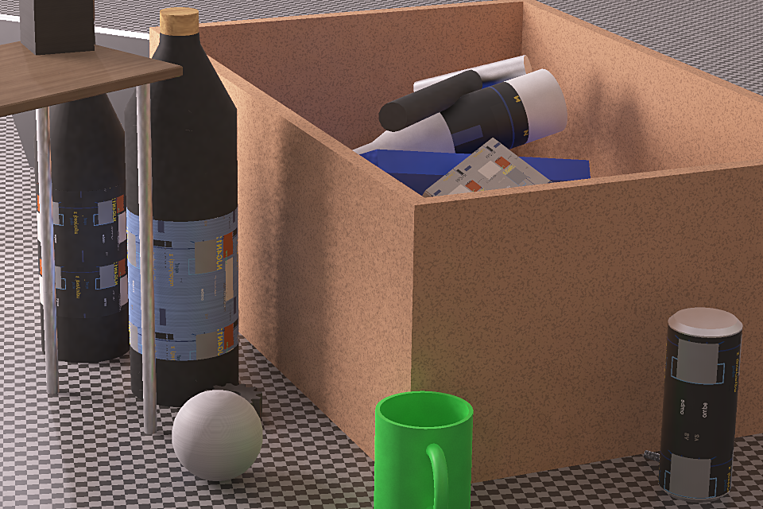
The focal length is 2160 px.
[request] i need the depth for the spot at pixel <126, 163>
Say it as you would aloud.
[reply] One hundred sixty-eight centimetres
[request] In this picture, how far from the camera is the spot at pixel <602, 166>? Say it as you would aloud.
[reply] Two hundred four centimetres
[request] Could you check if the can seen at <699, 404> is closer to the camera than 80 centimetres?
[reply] No
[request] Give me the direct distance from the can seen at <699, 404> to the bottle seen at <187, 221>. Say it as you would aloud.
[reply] Forty-two centimetres
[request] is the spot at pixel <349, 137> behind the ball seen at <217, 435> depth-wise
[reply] Yes
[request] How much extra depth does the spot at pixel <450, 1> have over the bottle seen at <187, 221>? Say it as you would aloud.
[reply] One hundred fifty-five centimetres
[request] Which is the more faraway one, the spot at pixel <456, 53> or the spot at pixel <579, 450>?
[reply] The spot at pixel <456, 53>
